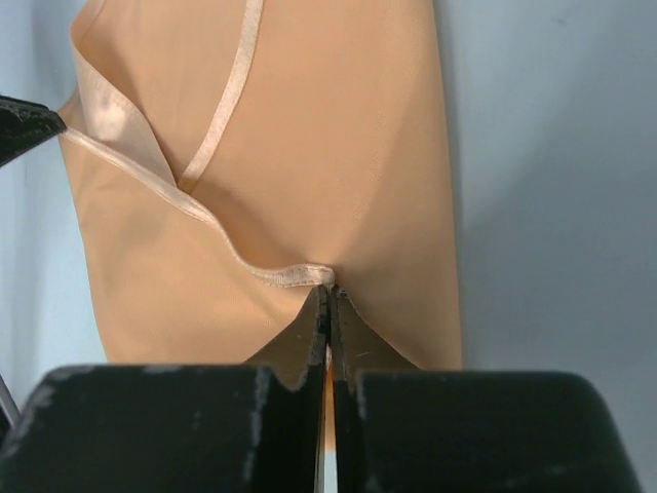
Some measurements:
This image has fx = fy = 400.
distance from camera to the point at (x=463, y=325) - 5in
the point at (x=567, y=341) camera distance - 4in
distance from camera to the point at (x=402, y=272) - 5in
